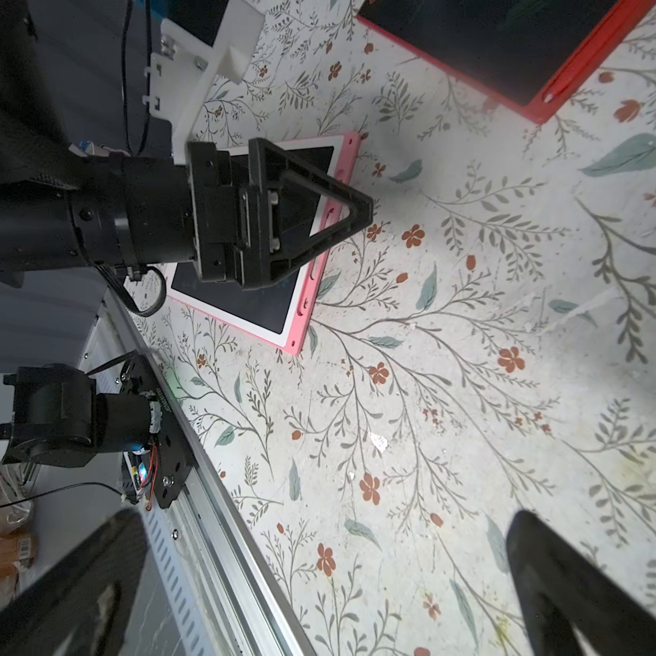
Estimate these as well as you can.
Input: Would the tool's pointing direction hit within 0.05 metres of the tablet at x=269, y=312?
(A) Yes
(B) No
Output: B
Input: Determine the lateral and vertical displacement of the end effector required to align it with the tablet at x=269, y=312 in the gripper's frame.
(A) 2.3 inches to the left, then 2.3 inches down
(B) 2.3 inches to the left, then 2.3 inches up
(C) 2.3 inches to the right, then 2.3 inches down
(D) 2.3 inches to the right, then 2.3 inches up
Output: A
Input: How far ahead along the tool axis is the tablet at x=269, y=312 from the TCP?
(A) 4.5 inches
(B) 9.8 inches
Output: B
